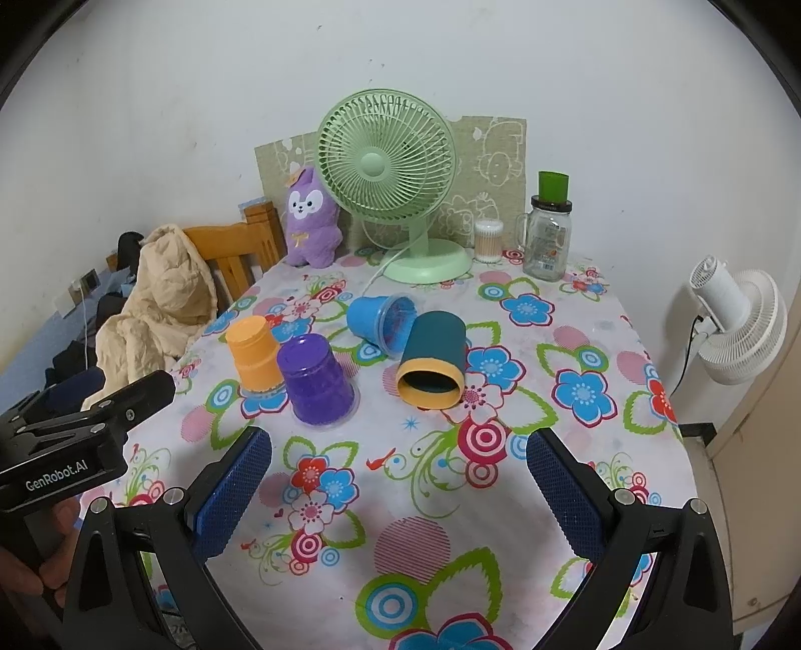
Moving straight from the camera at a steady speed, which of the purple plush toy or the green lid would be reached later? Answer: the purple plush toy
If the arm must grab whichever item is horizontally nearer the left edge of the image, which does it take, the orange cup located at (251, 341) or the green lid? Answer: the orange cup
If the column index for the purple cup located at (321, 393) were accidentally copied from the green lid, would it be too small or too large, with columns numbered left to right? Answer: too large
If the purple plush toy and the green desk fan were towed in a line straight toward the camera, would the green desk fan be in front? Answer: yes
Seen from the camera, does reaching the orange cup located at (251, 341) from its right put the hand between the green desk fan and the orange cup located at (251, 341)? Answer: yes
